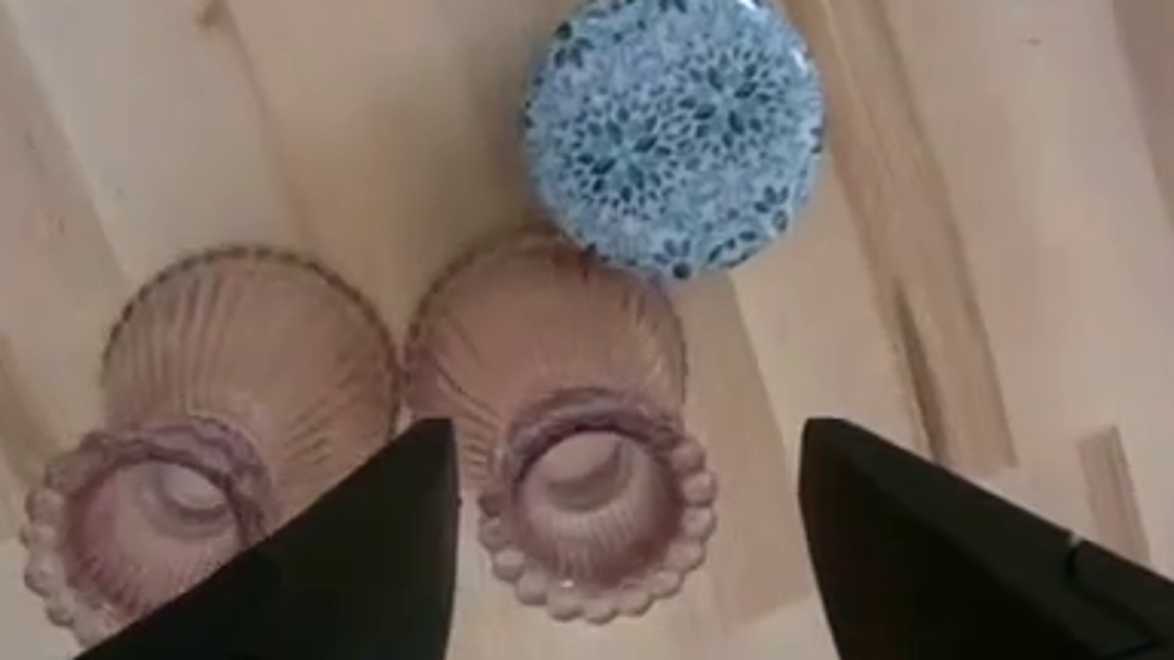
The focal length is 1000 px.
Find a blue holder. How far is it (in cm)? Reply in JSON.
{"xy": [677, 123], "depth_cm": 19.9}
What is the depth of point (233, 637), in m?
0.062
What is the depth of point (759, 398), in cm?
25.2
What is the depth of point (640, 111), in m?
0.198
